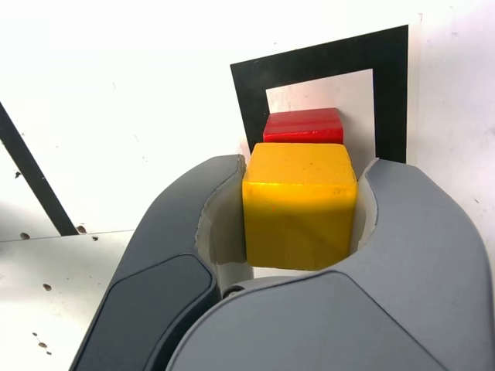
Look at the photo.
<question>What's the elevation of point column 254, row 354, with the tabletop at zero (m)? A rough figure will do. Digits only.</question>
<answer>0.16</answer>
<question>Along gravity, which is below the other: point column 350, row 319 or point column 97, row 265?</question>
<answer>point column 97, row 265</answer>
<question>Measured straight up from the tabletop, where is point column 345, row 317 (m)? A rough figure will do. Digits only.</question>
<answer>0.15</answer>
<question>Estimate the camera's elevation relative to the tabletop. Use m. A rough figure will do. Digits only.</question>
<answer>0.19</answer>
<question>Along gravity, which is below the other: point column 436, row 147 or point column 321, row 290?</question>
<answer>point column 436, row 147</answer>
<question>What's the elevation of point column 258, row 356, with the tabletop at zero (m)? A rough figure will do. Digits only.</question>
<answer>0.16</answer>
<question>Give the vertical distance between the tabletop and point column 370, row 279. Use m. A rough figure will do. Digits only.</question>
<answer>0.14</answer>
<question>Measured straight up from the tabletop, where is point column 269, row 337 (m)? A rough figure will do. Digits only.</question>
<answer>0.15</answer>
